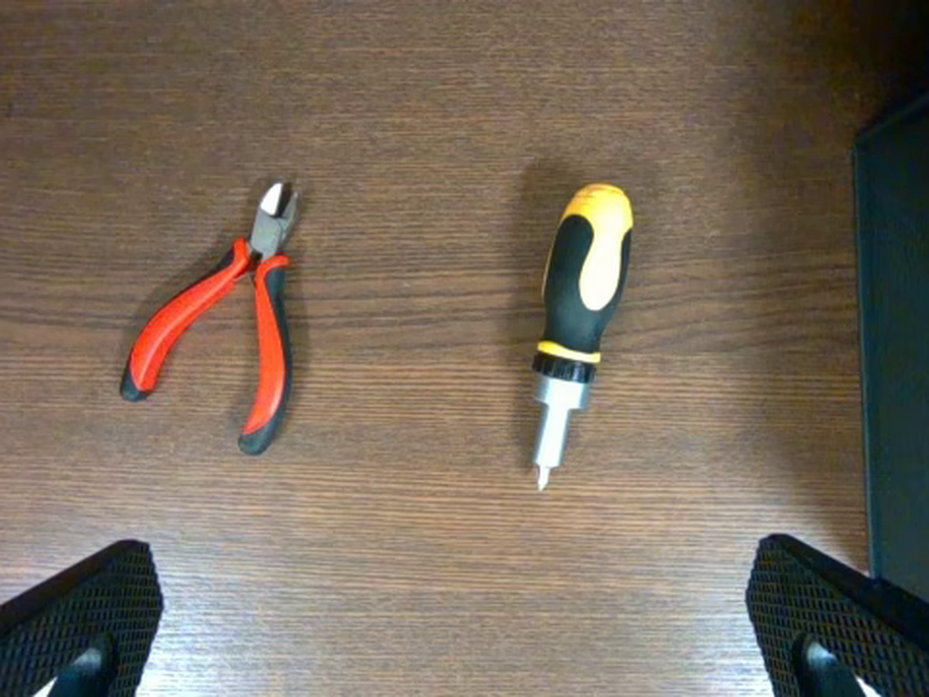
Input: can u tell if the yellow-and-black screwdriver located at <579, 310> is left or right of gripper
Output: Right
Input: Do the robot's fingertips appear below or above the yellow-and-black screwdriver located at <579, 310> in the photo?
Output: Below
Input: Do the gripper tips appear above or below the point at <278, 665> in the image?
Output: Above
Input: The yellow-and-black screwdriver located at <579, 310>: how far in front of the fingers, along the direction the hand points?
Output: Roughly 14.4 centimeters
